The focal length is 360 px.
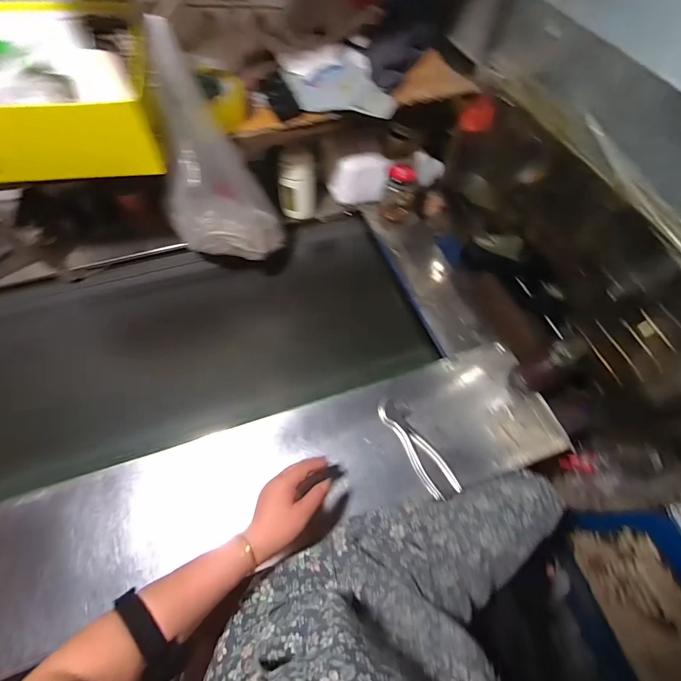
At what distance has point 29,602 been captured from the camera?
0.495 m

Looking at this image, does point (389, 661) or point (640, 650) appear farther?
point (640, 650)

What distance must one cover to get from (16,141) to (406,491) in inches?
31.04

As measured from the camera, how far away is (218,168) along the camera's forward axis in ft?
2.028

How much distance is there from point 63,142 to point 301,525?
62.6 centimetres

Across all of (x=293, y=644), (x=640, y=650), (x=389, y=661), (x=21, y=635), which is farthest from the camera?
(x=640, y=650)

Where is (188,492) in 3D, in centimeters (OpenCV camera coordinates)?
(-24.7, 24.6, 57.7)

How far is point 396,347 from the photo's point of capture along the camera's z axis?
2.777ft

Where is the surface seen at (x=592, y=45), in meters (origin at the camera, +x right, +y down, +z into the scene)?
(0.368, -0.430, 0.518)

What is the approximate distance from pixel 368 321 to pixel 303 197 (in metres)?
0.331

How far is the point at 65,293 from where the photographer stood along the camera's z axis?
0.813 meters

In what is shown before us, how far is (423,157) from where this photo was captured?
904mm

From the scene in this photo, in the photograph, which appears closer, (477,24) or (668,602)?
(477,24)

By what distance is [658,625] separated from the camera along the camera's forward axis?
2.631 ft

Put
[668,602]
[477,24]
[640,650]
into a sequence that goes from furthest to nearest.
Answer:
[640,650] > [668,602] > [477,24]

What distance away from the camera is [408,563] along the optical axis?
49.0cm

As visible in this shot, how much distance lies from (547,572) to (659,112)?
1.165 meters

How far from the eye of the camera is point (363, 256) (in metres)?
0.895

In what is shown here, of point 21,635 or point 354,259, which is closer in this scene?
point 21,635

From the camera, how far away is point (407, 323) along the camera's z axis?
2.745ft

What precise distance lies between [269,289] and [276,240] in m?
0.124

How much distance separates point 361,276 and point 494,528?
23.51 inches

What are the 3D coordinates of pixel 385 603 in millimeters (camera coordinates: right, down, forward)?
(57, 331, 447)
